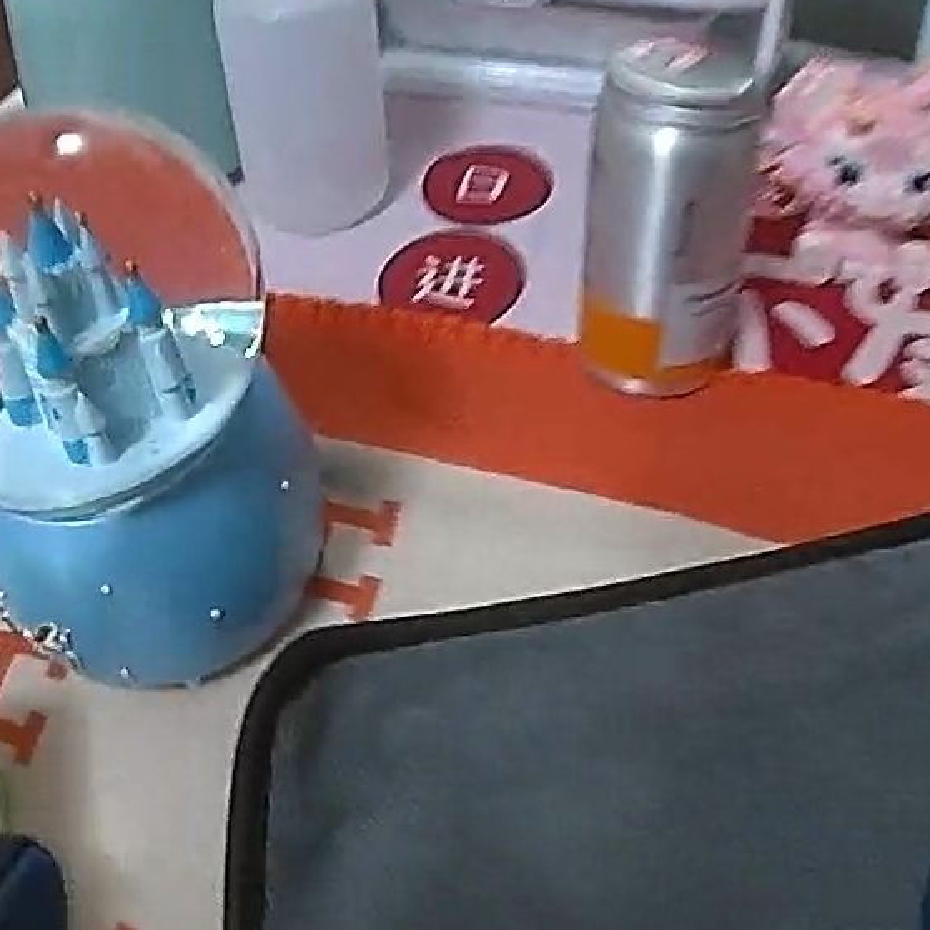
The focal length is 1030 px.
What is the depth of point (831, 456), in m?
0.326
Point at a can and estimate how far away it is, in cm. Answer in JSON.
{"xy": [677, 117], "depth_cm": 26.8}
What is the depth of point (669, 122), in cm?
27.0
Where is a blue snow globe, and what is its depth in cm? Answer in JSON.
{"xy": [59, 281], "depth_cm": 21.1}
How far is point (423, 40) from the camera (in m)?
0.463
